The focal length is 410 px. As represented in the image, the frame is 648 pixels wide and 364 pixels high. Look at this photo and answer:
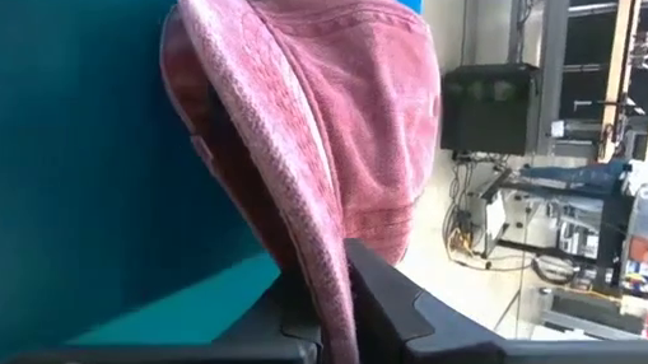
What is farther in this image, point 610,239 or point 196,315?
point 610,239

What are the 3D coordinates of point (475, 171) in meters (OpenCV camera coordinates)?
(1.125, -0.080, 3.164)

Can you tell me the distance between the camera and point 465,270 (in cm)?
336.9

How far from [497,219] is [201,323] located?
138.65 inches

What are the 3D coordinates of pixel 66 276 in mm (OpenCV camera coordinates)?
(-109, 40, 167)

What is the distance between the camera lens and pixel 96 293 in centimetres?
17.8

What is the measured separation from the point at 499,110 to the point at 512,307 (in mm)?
2924

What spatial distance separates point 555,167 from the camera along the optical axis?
344.0 cm

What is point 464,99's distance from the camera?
2.60m

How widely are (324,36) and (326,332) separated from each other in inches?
4.15

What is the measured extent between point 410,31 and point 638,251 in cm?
332.6

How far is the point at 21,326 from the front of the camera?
0.15 meters

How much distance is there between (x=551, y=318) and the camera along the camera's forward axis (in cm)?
477.7

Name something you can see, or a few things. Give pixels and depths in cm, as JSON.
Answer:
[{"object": "pink hat", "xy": [329, 103], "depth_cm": 12.6}]

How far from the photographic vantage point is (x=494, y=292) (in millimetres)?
4029

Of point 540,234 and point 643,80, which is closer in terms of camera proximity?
point 643,80

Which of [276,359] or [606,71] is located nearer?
[276,359]

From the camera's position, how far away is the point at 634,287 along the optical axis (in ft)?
9.23
